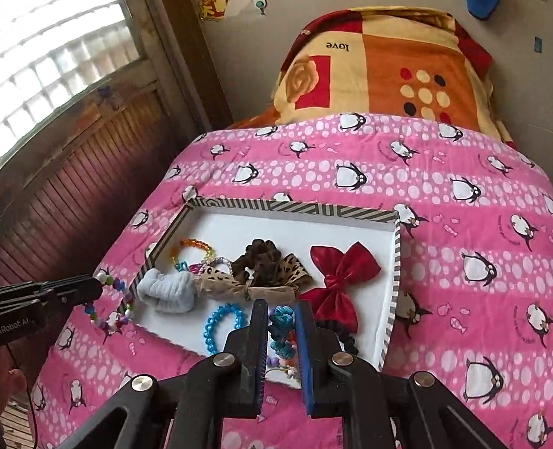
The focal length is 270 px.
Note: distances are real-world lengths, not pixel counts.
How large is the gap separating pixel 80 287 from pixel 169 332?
0.164 metres

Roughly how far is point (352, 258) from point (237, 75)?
29.92 inches

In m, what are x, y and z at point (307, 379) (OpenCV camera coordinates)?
(0.009, 0.045, 0.068)

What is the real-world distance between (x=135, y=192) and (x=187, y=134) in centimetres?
26.6

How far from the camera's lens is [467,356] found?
0.199 meters

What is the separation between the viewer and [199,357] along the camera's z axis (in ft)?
0.886

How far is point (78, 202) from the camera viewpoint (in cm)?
48.0

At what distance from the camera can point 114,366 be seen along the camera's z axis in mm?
276

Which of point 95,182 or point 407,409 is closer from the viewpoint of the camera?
point 407,409

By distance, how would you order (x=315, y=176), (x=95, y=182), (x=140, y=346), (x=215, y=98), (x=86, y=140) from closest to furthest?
(x=140, y=346), (x=315, y=176), (x=86, y=140), (x=95, y=182), (x=215, y=98)

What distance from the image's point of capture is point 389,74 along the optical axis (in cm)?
47.7

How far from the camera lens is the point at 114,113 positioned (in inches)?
20.70

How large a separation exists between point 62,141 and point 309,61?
0.590 meters

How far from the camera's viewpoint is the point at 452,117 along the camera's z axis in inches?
16.64

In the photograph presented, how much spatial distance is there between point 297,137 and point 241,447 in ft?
1.696

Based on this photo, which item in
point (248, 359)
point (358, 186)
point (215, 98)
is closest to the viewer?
point (248, 359)

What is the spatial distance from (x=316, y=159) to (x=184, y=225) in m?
0.252

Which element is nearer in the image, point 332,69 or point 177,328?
point 177,328

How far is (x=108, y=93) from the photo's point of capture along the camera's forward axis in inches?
19.41

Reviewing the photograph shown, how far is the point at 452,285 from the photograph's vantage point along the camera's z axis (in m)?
0.258

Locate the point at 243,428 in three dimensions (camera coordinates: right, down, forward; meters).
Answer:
(-0.033, 0.202, 0.205)

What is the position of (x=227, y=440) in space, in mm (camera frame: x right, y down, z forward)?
(-49, 215, 198)

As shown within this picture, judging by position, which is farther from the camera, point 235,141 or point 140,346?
point 235,141
